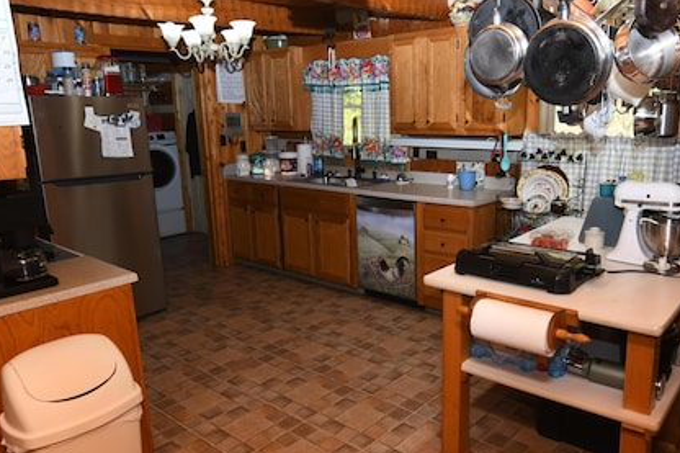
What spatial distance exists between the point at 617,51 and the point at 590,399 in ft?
4.16

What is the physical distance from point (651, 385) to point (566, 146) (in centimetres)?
223

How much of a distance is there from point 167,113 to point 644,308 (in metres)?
6.22

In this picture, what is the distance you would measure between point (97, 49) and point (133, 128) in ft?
3.42

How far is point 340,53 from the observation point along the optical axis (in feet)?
15.9

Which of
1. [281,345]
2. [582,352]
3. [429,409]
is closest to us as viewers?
[582,352]

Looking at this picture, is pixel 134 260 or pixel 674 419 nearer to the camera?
pixel 674 419

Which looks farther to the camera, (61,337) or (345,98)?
(345,98)

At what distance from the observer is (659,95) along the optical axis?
2327mm

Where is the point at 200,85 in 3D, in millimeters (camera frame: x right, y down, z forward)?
(-1270, -1294, 5367)

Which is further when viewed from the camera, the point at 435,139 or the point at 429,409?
the point at 435,139

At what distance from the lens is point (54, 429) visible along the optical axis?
1.81 m

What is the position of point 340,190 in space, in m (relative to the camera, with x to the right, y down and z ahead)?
(0.02, -0.28, 4.49)

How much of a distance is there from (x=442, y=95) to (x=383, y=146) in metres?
0.81

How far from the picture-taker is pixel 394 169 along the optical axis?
484 centimetres

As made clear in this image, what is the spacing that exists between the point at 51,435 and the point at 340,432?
4.18 feet

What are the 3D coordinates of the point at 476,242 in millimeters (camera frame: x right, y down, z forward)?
(949, 114, 3794)

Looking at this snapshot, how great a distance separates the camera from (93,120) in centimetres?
384

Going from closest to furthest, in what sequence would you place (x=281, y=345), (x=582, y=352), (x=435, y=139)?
(x=582, y=352) < (x=281, y=345) < (x=435, y=139)

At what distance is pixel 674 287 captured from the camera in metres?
1.92

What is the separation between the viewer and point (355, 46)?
474cm

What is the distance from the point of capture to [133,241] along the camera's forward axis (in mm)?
4183

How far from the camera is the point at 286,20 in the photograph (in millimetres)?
4967
